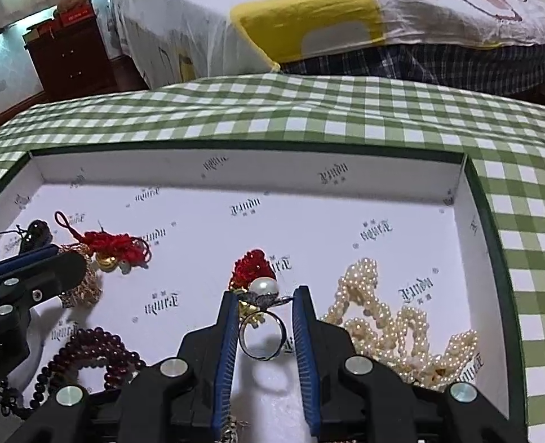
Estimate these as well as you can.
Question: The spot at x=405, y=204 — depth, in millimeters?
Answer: around 193 mm

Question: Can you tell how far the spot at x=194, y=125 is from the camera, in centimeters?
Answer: around 27.9 cm

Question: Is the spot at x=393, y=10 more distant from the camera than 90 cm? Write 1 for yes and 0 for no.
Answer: 0

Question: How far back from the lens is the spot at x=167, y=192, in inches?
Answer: around 8.8 in

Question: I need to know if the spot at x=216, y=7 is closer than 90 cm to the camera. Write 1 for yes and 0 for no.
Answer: 1

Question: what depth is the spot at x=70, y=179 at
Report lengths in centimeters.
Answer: around 24.9 cm

